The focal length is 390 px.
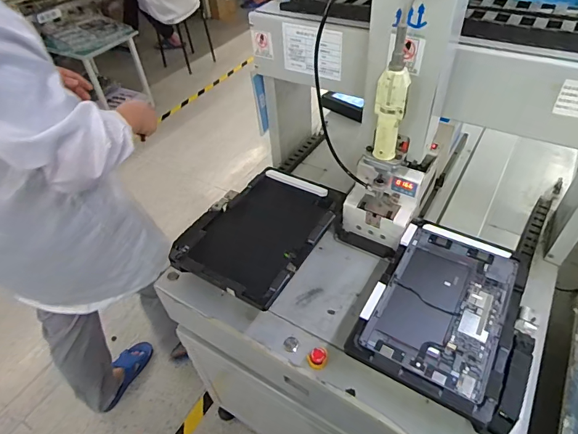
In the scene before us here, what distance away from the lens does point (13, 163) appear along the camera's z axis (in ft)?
1.733

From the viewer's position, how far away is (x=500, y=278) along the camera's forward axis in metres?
0.601

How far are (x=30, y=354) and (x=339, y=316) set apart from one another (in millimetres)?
1107

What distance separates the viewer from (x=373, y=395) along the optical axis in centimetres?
57.2

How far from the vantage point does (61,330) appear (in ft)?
3.007

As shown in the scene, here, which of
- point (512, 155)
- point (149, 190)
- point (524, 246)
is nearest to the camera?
point (524, 246)

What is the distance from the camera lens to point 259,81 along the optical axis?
2.673 feet

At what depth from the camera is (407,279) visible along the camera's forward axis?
615mm

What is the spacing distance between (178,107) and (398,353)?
7.468ft

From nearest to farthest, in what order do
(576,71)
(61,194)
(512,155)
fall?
(576,71), (61,194), (512,155)

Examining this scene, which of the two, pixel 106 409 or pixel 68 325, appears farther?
pixel 106 409

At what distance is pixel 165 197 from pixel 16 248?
1074mm

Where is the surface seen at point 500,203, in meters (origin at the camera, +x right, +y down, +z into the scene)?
(0.442, -0.029, 0.813)

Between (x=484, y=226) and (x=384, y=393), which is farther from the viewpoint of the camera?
(x=484, y=226)

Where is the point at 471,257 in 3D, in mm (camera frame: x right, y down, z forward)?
(299, 67, 637)

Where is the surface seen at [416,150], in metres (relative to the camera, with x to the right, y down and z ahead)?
(0.202, -0.105, 0.617)

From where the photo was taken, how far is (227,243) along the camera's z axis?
2.311 ft

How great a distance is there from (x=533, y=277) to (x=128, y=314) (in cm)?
123.4

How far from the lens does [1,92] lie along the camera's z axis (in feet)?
1.611

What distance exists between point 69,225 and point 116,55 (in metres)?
1.880

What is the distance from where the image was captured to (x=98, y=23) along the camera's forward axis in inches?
84.25

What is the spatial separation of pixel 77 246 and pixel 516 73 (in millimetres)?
765

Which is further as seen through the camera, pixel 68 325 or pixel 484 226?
pixel 68 325
